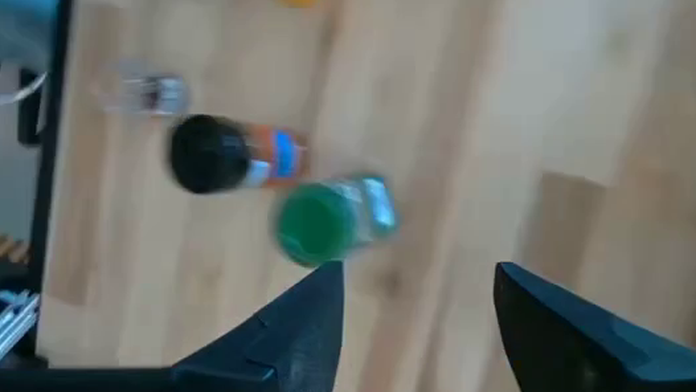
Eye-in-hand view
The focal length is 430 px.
Out of the point at (177, 201) and the dark-lidded jar @ (211, 154), which one is the farther away? -> The point at (177, 201) is farther.
Of the two, the point at (168, 191) and the green-lidded jar @ (331, 224), which one is farther back? -> The point at (168, 191), by depth.
How far is the point at (134, 109) from me, looking through this camera? -> The point at (134, 109) sits about 37.5 cm away.
Along the viewing direction, how far away is the point at (256, 197)? -> It's 34.9 cm away.
How far back from the lens is the point at (630, 133)? -> It's 26.3 cm away.
Where along the depth axis is the point at (230, 98), counting from the camera? -> The camera is 34.9 cm from the point at (230, 98).
Let me check the distance from the point at (168, 191) to the dark-lidded jar @ (211, 154). -> Approximately 15.7 cm.
What depth does the camera see the point at (412, 201) at? -> The depth is 31.2 cm.
